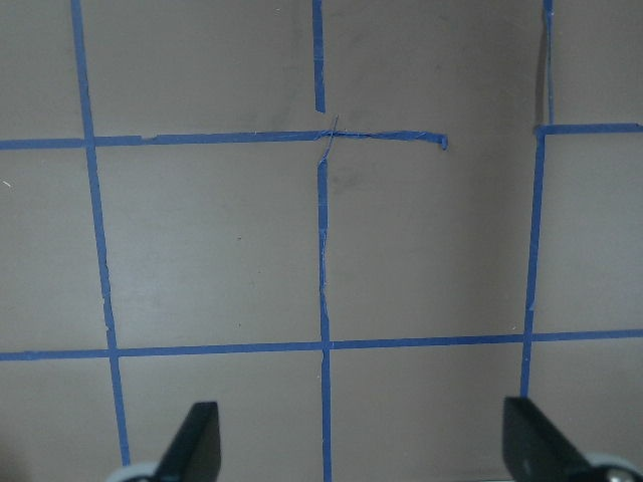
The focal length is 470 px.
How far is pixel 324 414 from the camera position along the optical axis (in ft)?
1.84

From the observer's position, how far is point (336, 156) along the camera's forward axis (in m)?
0.50

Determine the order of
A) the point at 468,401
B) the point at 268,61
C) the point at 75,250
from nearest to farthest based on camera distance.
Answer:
the point at 268,61 < the point at 75,250 < the point at 468,401

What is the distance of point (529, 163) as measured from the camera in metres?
0.51

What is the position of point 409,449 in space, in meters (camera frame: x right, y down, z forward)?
(0.106, 0.254, 0.572)

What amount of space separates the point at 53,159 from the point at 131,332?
0.678 ft

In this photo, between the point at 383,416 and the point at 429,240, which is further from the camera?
the point at 383,416

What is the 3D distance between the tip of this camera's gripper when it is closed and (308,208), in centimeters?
36.4

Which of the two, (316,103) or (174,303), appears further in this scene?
(174,303)

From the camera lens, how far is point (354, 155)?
19.72 inches

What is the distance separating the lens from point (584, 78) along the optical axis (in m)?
0.49

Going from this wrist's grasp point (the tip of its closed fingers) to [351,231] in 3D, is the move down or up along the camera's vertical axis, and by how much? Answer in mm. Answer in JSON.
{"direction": "up", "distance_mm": 70}

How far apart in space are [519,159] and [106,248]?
1.516 feet

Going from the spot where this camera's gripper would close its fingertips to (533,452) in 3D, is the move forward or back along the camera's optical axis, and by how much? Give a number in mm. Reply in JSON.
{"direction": "back", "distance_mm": 37}

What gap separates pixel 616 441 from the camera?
578mm

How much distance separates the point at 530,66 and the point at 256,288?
379 millimetres

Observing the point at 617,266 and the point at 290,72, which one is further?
the point at 617,266

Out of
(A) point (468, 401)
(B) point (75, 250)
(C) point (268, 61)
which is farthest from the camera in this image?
(A) point (468, 401)

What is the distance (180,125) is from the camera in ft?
1.61

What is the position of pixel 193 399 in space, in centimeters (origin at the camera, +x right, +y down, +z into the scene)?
(-15.3, 18.5, 55.2)

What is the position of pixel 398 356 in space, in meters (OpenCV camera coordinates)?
(0.089, 0.134, 0.548)

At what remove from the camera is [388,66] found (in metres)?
0.48

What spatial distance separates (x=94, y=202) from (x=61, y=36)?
16.9cm

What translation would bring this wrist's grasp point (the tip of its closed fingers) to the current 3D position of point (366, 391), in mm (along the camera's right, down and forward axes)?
(39, 119, 395)

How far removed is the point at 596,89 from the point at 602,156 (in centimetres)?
7.1

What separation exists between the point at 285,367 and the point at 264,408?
59 mm

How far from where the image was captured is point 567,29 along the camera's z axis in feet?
1.58
